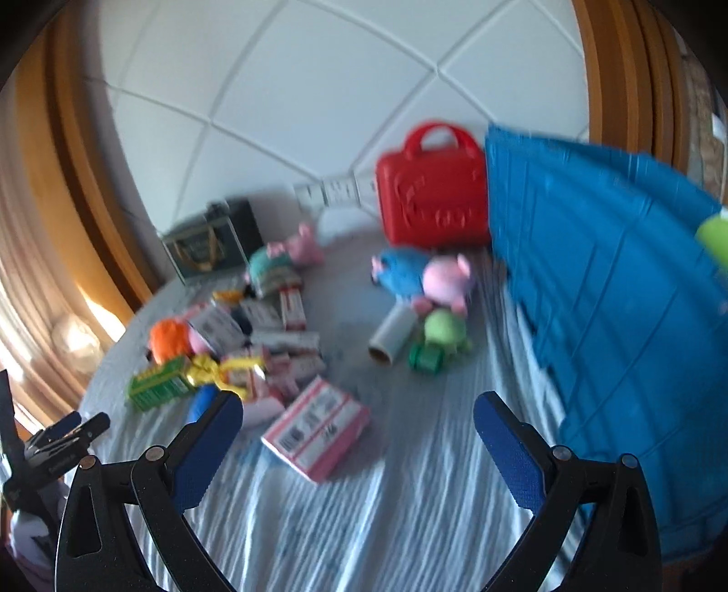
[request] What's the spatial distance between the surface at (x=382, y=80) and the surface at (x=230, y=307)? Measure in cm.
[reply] 63.4
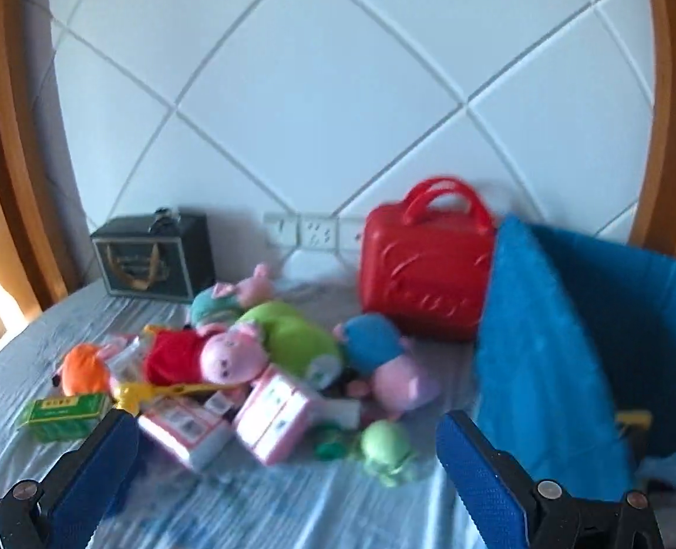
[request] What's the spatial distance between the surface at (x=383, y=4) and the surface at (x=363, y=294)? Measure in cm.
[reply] 56.4
